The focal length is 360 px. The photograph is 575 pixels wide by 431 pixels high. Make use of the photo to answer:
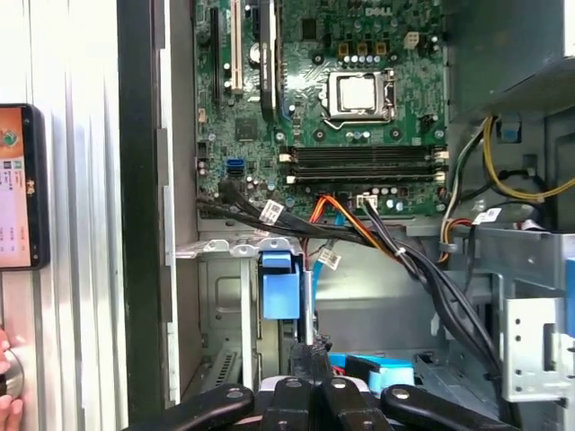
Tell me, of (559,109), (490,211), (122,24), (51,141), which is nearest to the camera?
(122,24)

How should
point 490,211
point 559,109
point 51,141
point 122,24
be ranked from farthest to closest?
1. point 51,141
2. point 559,109
3. point 490,211
4. point 122,24

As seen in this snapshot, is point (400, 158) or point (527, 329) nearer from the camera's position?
point (527, 329)

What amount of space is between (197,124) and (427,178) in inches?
8.95

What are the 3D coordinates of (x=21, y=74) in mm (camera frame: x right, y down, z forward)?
(-274, -149, 362)

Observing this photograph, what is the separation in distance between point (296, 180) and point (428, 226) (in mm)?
143

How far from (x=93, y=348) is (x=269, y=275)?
0.884ft

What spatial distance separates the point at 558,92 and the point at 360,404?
299mm

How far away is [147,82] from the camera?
190 millimetres

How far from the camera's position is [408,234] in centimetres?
36.0

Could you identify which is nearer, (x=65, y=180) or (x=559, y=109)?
(x=559, y=109)

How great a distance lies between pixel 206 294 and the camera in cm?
36.1

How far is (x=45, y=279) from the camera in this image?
0.37 meters

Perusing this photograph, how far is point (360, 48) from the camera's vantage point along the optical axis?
1.132ft

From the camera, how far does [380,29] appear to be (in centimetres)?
34.8

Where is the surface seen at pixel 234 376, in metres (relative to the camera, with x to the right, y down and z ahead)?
(-0.044, 0.132, 0.297)

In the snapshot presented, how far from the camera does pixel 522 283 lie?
0.24 meters

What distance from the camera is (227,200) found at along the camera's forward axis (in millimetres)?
306

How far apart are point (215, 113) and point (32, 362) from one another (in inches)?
12.62

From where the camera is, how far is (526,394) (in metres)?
0.21

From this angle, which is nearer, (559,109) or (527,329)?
(527,329)

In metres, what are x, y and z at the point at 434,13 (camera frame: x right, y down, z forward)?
(0.146, -0.204, 0.349)

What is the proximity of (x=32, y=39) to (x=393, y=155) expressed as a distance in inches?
15.15
